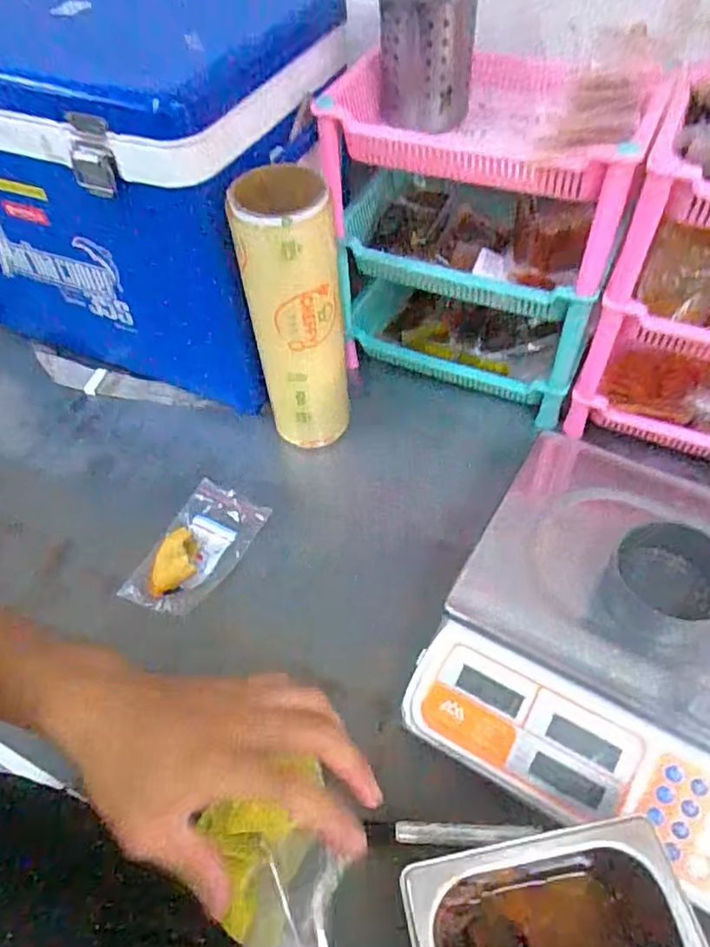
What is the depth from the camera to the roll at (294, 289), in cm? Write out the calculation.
Opposite edges: (268, 164), (330, 445)
Physical span parallel to the image plane ~ 30.8 cm
Span in the image = sqrt((330 - 268)**2 + (445 - 164)**2) = 288 px
Focal length ~ 600 px
Distance from the camera = focal length * physical span / span in the image = 600 * 30.8 / 288 = 64.2 cm
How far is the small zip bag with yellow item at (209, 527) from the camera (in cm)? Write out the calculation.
Opposite edges: (241, 494), (152, 610)
Physical span parallel to the image plane ~ 16.1 cm
Span in the image = sqrt((241 - 152)**2 + (610 - 494)**2) = 146 px
Distance from the camera = focal length * physical span / span in the image = 600 * 16.1 / 146 = 66.2 cm
